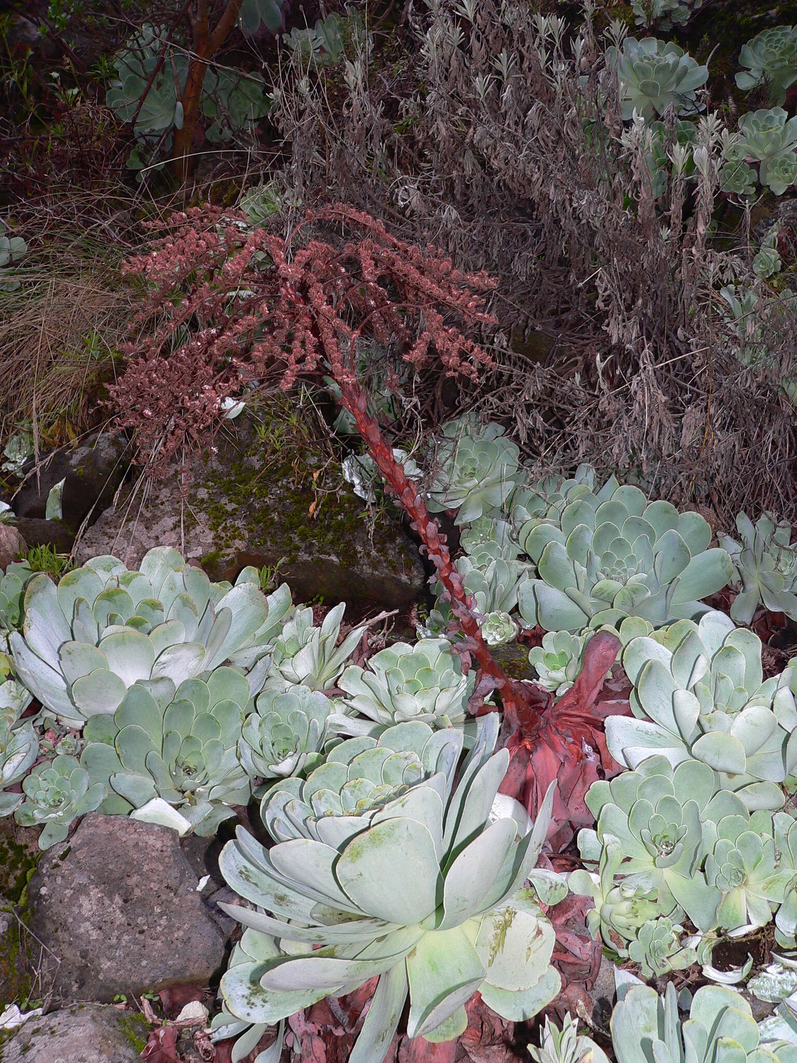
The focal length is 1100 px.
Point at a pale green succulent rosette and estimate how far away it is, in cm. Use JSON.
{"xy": [131, 632], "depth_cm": 119.0}
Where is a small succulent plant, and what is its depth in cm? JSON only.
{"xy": [402, 910], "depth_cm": 94.0}
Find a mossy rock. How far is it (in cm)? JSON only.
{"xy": [269, 525], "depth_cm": 162.4}
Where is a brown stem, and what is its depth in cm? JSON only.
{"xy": [441, 560], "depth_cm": 103.8}
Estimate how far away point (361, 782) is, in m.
1.043
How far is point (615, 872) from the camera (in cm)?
108.1
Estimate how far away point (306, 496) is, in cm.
165.9
